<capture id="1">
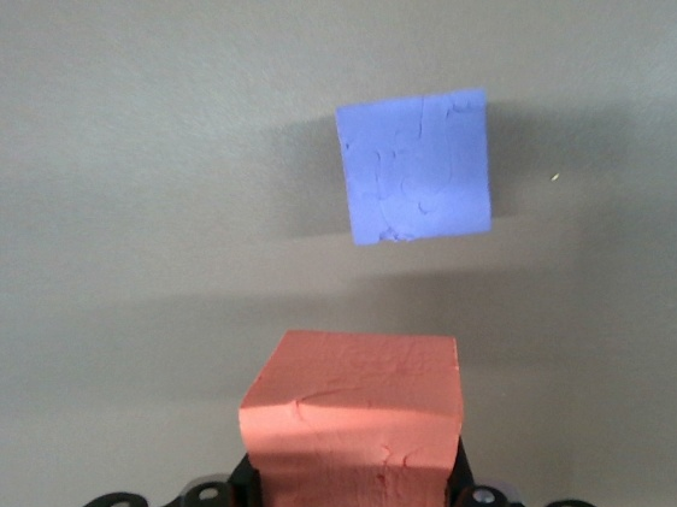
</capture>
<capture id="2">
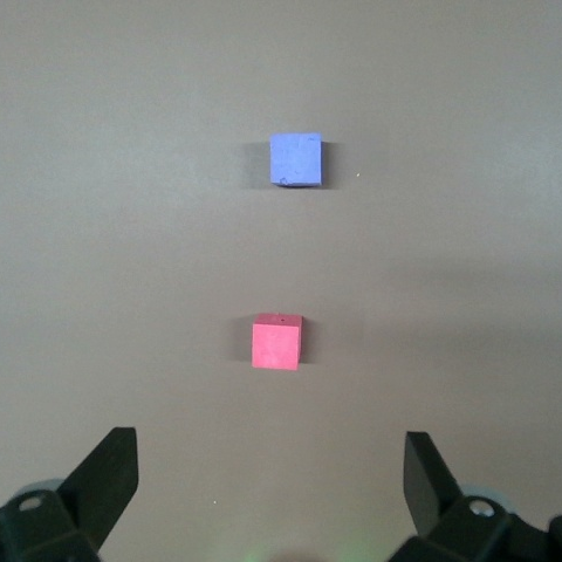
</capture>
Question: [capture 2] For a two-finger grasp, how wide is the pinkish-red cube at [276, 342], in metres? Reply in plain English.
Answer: The pinkish-red cube at [276, 342] is approximately 0.064 m in width.

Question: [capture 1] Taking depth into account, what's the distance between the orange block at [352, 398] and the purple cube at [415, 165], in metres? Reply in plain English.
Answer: A straight line from the orange block at [352, 398] to the purple cube at [415, 165] would be 0.107 m long.

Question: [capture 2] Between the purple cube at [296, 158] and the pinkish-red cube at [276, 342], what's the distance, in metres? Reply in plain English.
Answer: Going straight from the purple cube at [296, 158] to the pinkish-red cube at [276, 342] covers 0.232 m.

